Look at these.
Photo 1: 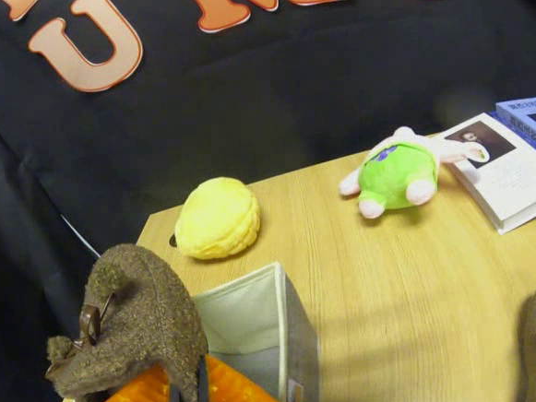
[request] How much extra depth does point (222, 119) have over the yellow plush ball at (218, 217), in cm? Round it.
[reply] 22 centimetres
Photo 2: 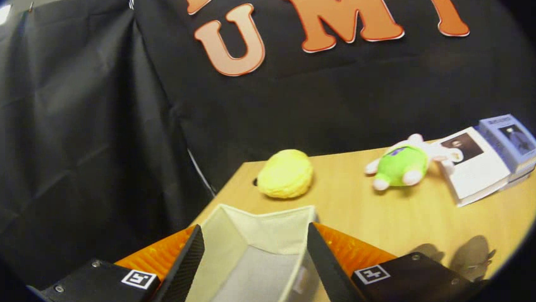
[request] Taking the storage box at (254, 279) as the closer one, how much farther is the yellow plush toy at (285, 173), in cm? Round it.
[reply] 19 centimetres
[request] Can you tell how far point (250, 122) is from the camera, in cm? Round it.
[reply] 87 centimetres
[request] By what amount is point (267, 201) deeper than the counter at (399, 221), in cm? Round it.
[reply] 25 centimetres
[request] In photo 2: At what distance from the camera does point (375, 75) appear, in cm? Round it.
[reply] 58 centimetres
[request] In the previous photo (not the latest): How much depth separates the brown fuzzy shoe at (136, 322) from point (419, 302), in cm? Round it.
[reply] 21 centimetres
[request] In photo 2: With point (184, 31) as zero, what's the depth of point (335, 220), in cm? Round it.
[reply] -31 centimetres
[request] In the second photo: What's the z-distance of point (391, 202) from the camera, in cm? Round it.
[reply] 41 centimetres
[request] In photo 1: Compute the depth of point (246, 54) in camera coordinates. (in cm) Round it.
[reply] 61 centimetres
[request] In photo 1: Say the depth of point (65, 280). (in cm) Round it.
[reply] 74 centimetres
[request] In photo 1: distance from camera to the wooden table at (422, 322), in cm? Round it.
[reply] 31 centimetres
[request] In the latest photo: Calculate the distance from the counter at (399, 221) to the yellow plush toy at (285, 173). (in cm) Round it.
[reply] 31 centimetres
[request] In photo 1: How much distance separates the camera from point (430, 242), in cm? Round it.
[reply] 40 centimetres
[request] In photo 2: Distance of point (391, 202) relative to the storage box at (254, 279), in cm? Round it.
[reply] 35 centimetres
